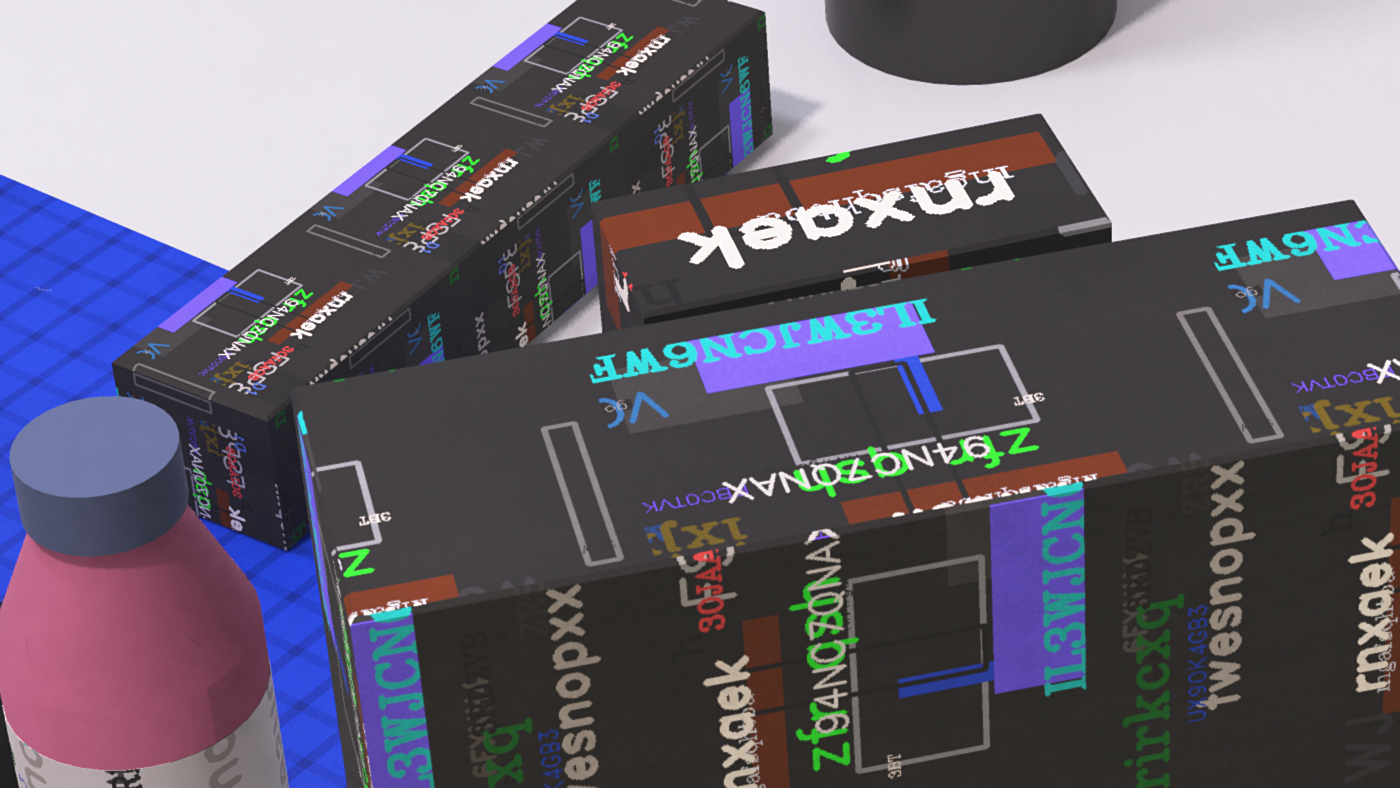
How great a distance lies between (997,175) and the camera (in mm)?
748

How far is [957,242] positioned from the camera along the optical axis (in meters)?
0.733

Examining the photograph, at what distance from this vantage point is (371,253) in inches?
38.65

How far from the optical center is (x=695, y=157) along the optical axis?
1051 mm

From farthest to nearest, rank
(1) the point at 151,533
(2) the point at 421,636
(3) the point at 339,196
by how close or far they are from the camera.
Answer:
(3) the point at 339,196
(1) the point at 151,533
(2) the point at 421,636

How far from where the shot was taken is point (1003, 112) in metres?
1.084

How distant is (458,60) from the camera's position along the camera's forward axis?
112.0cm

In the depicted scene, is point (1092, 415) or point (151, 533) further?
point (151, 533)

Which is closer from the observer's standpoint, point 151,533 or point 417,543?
point 417,543

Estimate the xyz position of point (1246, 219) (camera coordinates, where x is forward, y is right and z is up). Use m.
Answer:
(0.654, 0.083, 0.026)

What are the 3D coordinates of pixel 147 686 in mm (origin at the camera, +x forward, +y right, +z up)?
(766, -98, -52)

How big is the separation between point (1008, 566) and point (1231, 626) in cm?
3.8

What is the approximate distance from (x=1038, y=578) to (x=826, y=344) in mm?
50

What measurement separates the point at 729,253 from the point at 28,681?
0.150m

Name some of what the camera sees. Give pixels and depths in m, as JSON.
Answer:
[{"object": "bottle", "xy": [128, 617], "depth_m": 0.763}]

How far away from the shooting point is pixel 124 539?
2.483 ft

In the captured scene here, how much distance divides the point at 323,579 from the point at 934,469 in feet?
0.311

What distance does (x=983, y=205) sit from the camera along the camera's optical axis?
2.432ft
